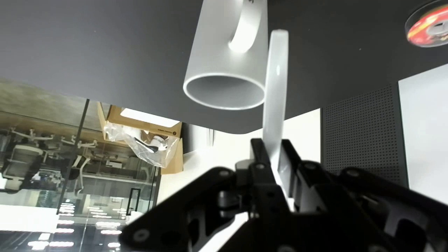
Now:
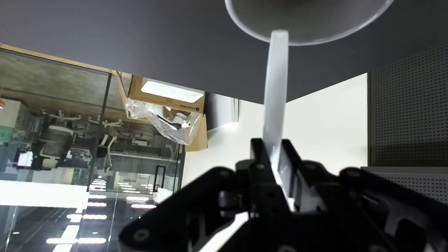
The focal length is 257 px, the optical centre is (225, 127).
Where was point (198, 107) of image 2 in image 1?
[176, 131]
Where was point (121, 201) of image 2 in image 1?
[90, 226]
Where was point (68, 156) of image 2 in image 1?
[36, 177]
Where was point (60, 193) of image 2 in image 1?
[27, 216]
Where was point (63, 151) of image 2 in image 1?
[30, 172]
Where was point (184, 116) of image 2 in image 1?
[161, 139]
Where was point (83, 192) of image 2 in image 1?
[52, 215]
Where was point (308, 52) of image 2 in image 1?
hidden
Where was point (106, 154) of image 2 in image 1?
[78, 176]
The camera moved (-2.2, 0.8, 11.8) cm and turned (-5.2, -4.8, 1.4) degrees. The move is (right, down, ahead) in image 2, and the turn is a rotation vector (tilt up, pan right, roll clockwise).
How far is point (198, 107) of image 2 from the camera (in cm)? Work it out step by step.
Same point in image 1: (176, 131)
Lens distortion: small
Without the rotation = (176, 131) rotated by (5.2, 4.8, -1.4) degrees = (198, 109)
Shift in y = 109 − 107 = 2 px, too small to triangulate
Estimated depth ≈ 200.2 cm
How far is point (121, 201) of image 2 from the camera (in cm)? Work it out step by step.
Same point in image 1: (90, 226)
Lens distortion: small
Without the rotation = (90, 226) rotated by (5.2, 4.8, -1.4) degrees = (122, 200)
Shift in x = 122 − 121 = 1 px, too small to triangulate
Estimated depth ≈ 457.7 cm
